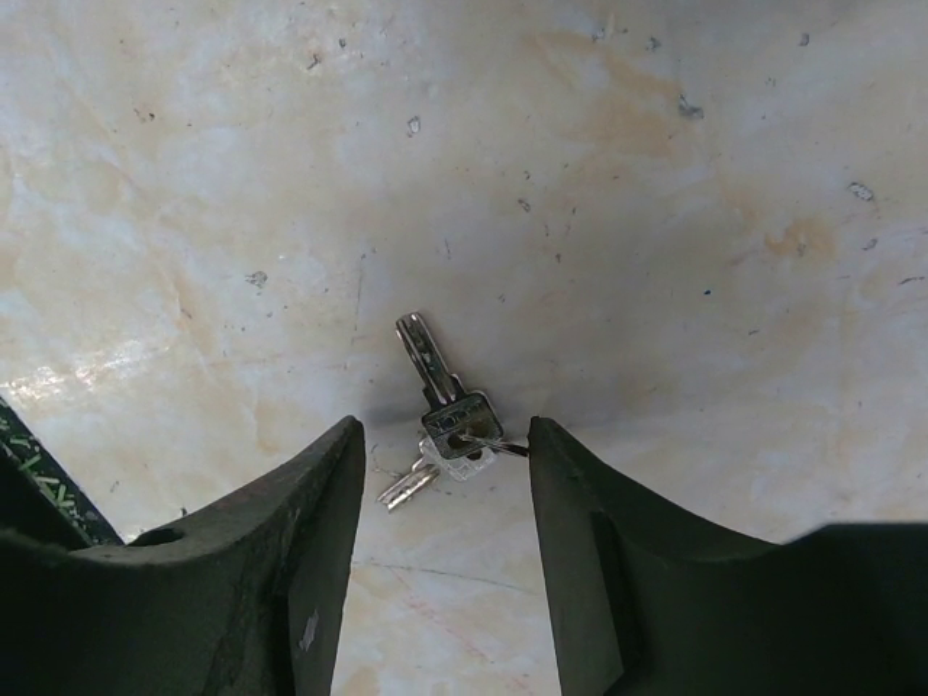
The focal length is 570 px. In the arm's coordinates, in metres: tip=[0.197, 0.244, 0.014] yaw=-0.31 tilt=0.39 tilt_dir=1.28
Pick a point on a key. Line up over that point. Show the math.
Key: pixel (461, 412)
Going straight down, the gripper lands at: (449, 427)
Offset right in the picture ≈ 0.003 m
Offset up in the picture ≈ 0.005 m
Picture right, in the arm's axes = (cos(yaw), sin(yaw)) = (cos(-0.31), sin(-0.31)) = (0.952, -0.305)
Picture up, in the arm's axes = (-sin(yaw), cos(yaw)) = (0.305, 0.952)
Move = offset right × picture right + offset up × picture up = 0.003 × (0.952, -0.305) + 0.005 × (0.305, 0.952) = (0.004, 0.004) m
New position = tip + move = (0.197, 0.244) + (0.004, 0.004) = (0.201, 0.248) m
Length of the move = √(0.004² + 0.004²) = 0.006 m
Already lined up (within 0.02 m)? 0.006 < 0.02, so yes
